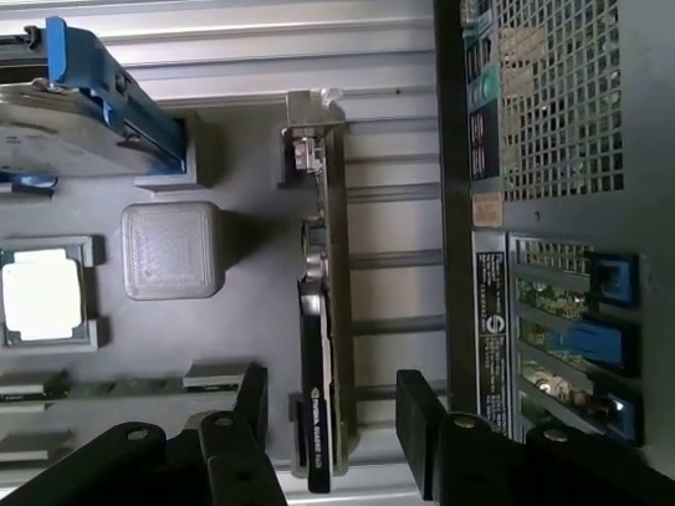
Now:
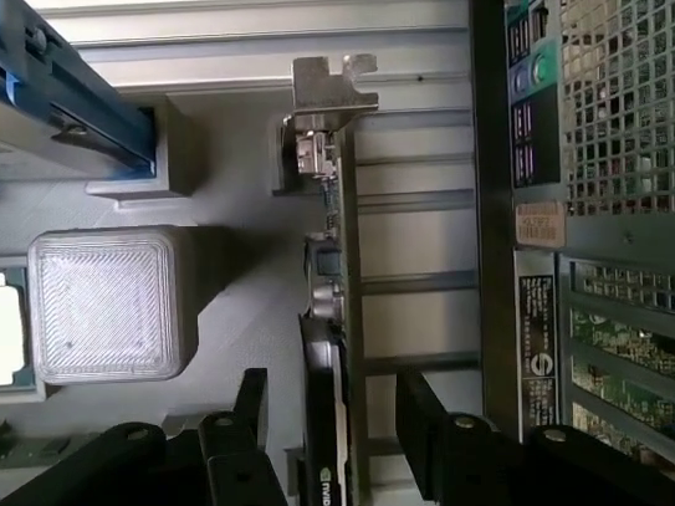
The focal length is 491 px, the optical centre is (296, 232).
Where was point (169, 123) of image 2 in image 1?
[196, 130]
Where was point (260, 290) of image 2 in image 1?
[266, 264]
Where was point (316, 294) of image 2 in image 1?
[308, 259]
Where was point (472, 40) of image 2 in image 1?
[438, 62]
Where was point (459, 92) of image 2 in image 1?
[429, 103]
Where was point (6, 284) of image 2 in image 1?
[67, 257]
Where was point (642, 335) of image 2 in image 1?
[576, 300]
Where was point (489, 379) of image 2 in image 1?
[451, 336]
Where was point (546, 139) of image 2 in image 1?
[492, 142]
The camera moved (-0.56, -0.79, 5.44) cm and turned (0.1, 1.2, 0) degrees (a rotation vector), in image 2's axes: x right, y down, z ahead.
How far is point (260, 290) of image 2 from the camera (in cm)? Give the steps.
In image 1: (266, 264)
Lens distortion: small
With the camera's turn undone = (266, 264) rotated by (-0.1, -1.2, 0) degrees = (256, 265)
Disparity in y = 265 - 290 = -25 px
Pixels from centre = 265 - 232 = 33 px
Depth = (focal length · move down - pixels from centre · move ahead) / disparity = (491 · (-0.79) - 33 · 5.44) / (-25) = (-387.89 - 179.52) / (-25) = -567.41 / (-25) = 22.7 cm
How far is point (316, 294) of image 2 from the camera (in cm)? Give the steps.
In image 1: (308, 259)
Lens distortion: small
With the camera's turn undone = (308, 259) rotated by (-0.1, -1.2, 0) degrees = (298, 260)
Disparity in y = 260 - 294 = -34 px
Pixels from centre = 260 - 232 = 28 px
Depth = (focal length · move down - pixels from centre · move ahead) / disparity = (491 · (-0.79) - 28 · 5.44) / (-34) = (-387.89 - 152.32) / (-34) = -540.21 / (-34) = 15.9 cm
